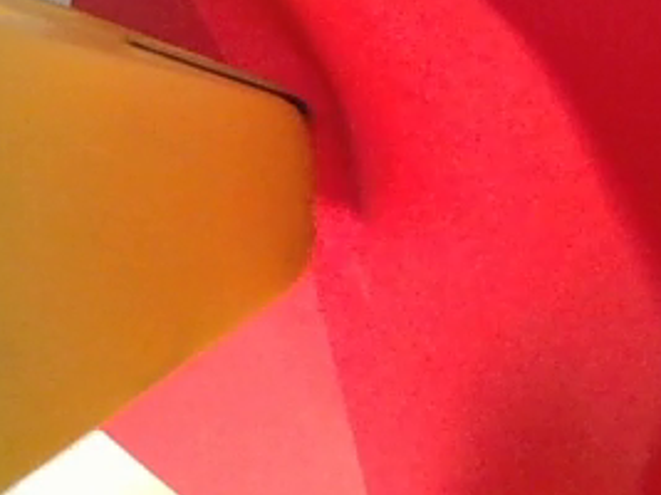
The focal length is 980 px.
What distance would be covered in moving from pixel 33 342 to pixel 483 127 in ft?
0.16

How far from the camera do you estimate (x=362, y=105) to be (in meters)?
0.10

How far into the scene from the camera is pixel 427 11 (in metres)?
0.10

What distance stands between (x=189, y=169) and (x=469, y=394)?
1.81 inches

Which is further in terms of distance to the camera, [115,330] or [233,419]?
[233,419]

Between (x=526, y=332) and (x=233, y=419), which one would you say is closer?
(x=526, y=332)

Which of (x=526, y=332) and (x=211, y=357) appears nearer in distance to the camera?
(x=526, y=332)

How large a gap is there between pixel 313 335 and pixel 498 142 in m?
0.04

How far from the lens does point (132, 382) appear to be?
0.229 ft

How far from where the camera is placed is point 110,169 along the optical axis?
6.6 cm

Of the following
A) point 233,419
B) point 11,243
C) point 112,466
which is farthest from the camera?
point 112,466

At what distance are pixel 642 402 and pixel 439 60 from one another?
3.9 cm

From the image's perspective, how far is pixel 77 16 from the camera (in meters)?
0.10

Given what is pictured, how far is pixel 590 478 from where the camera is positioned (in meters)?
0.10

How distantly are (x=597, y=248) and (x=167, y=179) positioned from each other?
42 mm

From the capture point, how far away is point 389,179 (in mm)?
104

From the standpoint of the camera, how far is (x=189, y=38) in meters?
0.12

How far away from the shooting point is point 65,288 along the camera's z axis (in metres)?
0.07

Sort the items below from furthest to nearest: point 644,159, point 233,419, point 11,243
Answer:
point 233,419 → point 644,159 → point 11,243

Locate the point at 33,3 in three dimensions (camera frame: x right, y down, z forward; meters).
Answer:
(-0.028, -0.023, 0.096)

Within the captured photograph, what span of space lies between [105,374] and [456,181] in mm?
44

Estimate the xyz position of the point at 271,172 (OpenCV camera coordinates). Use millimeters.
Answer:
(-5, -6, 78)

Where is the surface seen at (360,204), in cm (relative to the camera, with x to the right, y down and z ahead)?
(0.3, -0.5, 10.7)
